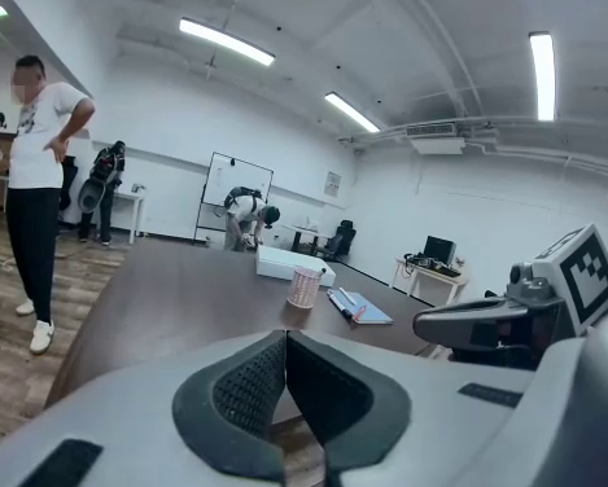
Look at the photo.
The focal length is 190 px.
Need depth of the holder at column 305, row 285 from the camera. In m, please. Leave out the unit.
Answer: 0.55
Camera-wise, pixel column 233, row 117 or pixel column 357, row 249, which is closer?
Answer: pixel column 233, row 117
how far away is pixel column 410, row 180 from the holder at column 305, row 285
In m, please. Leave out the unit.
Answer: 4.29
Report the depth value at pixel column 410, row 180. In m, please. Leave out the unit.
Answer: 3.87
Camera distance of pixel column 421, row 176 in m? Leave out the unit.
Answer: 3.67
